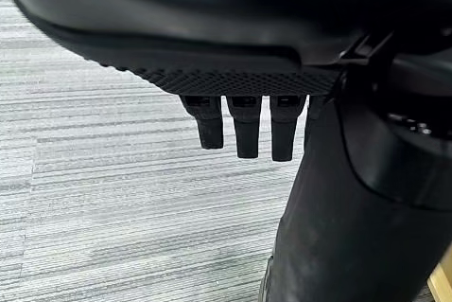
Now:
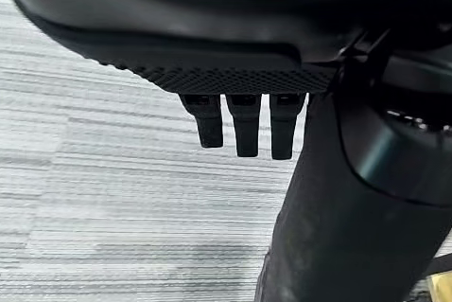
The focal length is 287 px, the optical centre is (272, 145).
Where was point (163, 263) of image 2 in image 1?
[157, 256]
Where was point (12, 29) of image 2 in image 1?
out of view
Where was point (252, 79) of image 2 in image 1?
on the gripper
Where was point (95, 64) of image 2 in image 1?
[54, 83]
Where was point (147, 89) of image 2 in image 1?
[109, 98]
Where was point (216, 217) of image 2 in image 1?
[200, 205]
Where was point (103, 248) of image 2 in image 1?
[97, 253]
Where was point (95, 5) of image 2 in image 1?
on the gripper
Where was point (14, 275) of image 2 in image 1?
[17, 293]
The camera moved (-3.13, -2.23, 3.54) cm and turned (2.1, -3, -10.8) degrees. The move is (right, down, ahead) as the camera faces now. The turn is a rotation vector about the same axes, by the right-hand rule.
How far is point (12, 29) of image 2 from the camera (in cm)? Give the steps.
Same point in image 1: out of view, so can't triangulate
Depth ≈ 65.2 cm
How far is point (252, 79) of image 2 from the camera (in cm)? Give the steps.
Same point in image 1: it moves with the camera, so can't triangulate
Depth ≈ 8.0 cm
